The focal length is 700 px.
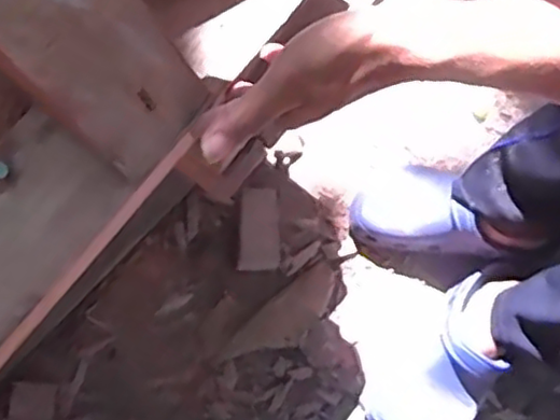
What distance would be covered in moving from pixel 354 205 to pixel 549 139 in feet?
0.81

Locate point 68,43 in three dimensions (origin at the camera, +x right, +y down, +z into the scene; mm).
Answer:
(-123, -97, 390)

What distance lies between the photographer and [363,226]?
0.90 metres

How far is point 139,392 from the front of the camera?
0.84 meters

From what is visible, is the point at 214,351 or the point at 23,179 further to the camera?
the point at 214,351

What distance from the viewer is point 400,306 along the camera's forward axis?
36.07 inches

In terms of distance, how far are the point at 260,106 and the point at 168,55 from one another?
0.10 m

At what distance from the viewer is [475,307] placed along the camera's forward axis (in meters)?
0.91

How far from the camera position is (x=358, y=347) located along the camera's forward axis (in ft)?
2.94

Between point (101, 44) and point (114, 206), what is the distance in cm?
10.7

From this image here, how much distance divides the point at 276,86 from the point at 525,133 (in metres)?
0.51

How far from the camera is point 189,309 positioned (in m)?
0.87

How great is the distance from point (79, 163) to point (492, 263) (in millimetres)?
611

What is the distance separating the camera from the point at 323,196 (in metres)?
0.95

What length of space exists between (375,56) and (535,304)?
51.6 cm

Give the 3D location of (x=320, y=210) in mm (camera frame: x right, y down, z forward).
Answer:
(52, 0, 938)

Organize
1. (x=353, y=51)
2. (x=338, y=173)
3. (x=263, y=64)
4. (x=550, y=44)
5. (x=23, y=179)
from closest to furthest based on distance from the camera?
1. (x=550, y=44)
2. (x=353, y=51)
3. (x=23, y=179)
4. (x=263, y=64)
5. (x=338, y=173)

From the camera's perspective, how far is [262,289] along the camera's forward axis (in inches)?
35.19

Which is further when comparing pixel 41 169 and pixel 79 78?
pixel 41 169

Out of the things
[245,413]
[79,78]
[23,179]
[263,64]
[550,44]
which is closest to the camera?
[550,44]

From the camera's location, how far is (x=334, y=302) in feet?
2.97

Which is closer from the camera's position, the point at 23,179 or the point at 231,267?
the point at 23,179

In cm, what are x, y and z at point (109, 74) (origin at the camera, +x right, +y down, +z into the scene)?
(-10.5, -8.3, 41.6)
